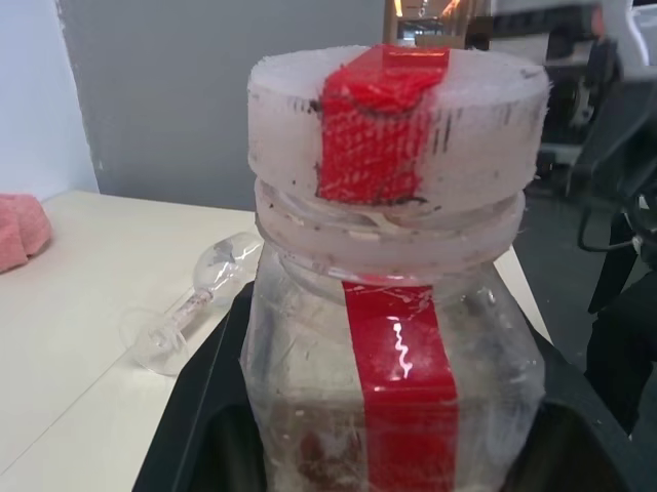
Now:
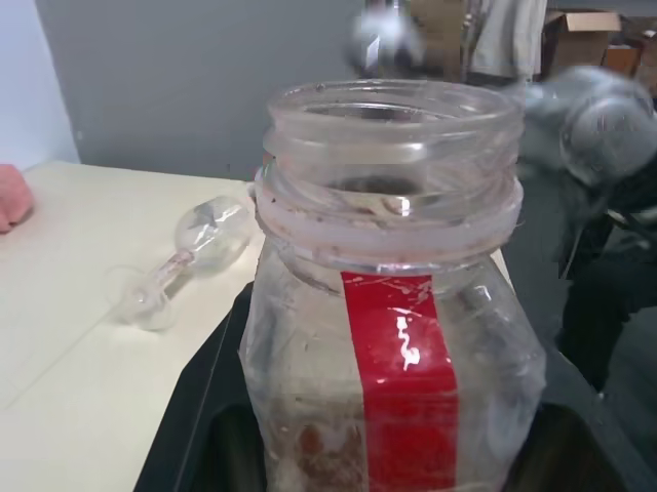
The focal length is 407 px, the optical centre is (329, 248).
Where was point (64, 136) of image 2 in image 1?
[84, 167]
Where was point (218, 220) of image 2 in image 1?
[238, 258]
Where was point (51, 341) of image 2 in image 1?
[63, 385]
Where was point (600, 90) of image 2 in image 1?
moved
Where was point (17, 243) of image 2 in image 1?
[34, 276]
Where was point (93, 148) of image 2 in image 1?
[114, 178]
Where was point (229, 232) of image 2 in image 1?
[248, 269]
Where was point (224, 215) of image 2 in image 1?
[244, 253]
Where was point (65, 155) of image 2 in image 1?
[85, 185]
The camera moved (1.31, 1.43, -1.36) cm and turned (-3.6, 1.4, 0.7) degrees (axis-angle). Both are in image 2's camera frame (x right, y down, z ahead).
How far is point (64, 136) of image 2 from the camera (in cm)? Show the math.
In image 1: (84, 167)
Lens distortion: small
Corrected for the turn = (84, 167) rotated by (3.6, -1.4, -0.7) degrees = (65, 142)
Disparity in y = 142 − 136 = 6 px, too small to triangulate
Estimated depth ≈ 74.7 cm
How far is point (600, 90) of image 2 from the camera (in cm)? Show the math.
In image 1: it moved, so can't triangulate
Estimated depth ≈ 25.4 cm
